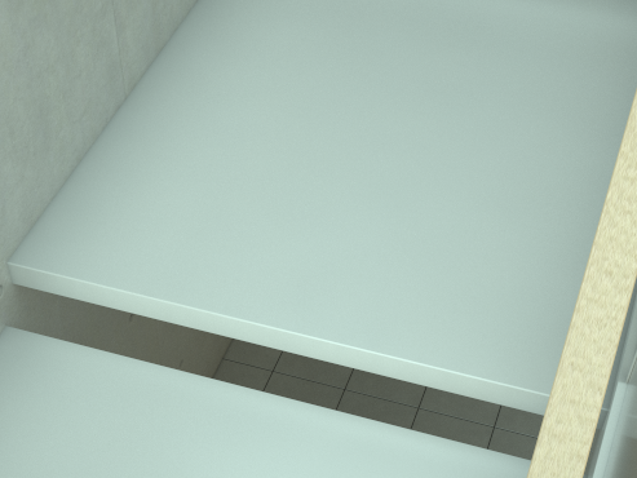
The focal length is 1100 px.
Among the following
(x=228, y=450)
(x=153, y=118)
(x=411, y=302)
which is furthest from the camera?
(x=153, y=118)

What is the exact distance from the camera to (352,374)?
4730mm

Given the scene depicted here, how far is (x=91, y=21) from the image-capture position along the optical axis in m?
3.09

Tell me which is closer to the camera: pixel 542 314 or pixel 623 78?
pixel 542 314

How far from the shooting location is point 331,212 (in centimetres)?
300

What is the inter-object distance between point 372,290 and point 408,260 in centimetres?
14

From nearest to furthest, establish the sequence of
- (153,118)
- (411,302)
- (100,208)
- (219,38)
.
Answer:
(411,302), (100,208), (153,118), (219,38)

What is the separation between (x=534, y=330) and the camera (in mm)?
2680

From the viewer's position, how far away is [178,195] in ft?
9.99

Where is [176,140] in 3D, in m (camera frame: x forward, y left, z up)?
(3.23, 0.39, 0.26)

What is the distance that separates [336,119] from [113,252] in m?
0.81

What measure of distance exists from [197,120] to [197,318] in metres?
0.76

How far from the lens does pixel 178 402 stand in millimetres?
2680

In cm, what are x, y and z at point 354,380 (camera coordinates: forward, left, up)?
(470, -16, -59)

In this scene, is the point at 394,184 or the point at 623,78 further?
the point at 623,78

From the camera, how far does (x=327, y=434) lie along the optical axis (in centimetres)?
261

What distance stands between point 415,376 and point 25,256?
1.03 metres

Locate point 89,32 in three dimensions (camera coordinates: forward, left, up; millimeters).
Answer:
(3088, 594, 510)

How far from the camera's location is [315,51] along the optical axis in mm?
3579

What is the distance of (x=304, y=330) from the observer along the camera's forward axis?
8.74 feet

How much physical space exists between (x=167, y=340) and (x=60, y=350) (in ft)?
4.17

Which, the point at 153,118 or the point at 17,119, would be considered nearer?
the point at 17,119

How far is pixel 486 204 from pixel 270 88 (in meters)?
0.78
